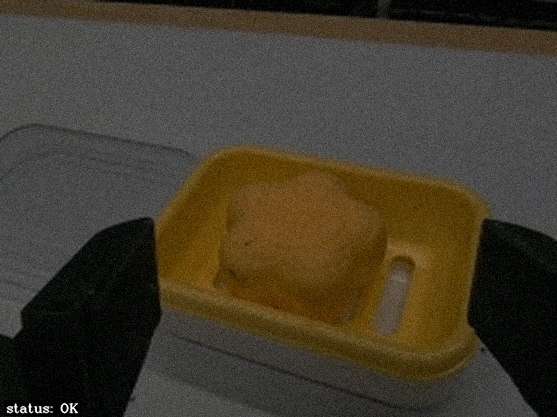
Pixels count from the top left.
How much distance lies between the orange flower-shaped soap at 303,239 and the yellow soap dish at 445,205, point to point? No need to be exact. 7 cm
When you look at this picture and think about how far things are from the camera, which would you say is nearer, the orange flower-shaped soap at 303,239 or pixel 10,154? The orange flower-shaped soap at 303,239
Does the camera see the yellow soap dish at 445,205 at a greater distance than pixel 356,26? No
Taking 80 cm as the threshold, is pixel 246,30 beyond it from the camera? No
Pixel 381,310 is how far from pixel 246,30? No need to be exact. 33 cm
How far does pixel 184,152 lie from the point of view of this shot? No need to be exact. 30 cm
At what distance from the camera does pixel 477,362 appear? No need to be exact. 19 cm
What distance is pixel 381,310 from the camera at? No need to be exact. 20 cm
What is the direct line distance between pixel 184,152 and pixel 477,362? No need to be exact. 19 cm
